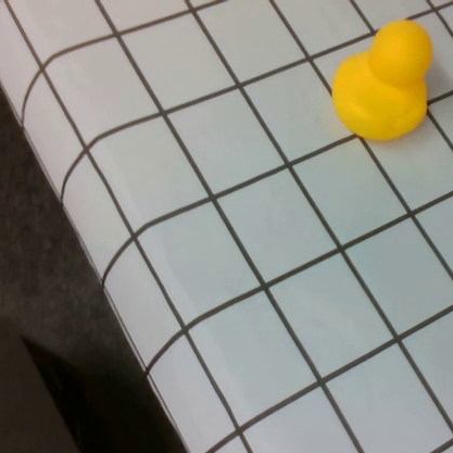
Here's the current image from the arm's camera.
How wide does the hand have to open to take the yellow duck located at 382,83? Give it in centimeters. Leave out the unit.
4.4
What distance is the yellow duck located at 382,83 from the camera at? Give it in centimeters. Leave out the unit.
30.6
